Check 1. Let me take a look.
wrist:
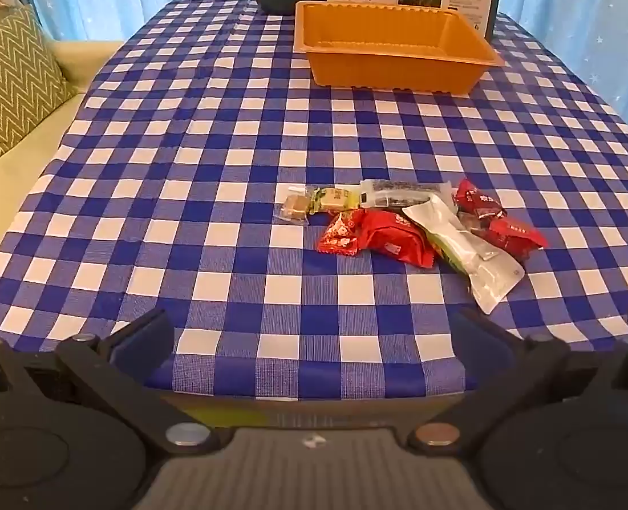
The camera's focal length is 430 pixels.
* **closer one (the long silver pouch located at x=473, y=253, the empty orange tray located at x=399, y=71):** the long silver pouch
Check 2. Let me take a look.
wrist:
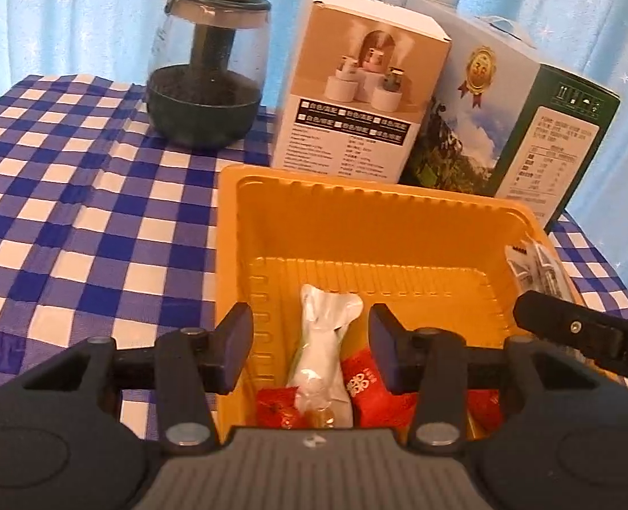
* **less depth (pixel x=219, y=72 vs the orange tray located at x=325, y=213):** the orange tray located at x=325, y=213
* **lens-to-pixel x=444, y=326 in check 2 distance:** 12.9 in
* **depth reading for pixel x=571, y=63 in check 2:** 21.5 in
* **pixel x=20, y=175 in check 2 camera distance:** 12.7 in
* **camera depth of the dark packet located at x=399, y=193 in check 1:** 14.7 in
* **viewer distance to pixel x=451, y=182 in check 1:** 15.3 in
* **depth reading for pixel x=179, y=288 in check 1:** 13.0 in
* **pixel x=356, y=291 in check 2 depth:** 13.0 in
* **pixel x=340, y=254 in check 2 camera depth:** 13.5 in
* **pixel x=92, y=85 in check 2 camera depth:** 18.8 in
